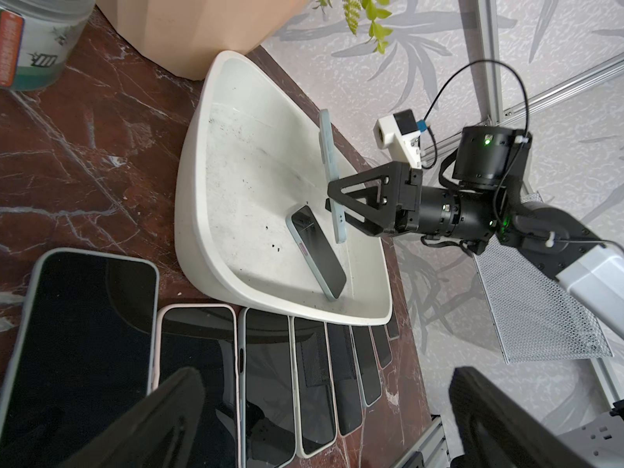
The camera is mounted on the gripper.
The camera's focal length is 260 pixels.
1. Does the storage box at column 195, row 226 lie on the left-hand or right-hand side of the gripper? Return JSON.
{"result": "left"}
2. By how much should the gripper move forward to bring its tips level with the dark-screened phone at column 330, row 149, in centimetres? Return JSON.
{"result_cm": 24.8}
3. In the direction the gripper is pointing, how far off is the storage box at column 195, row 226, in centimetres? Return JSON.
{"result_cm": 10.4}
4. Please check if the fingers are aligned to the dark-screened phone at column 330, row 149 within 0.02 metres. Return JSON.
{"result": false}
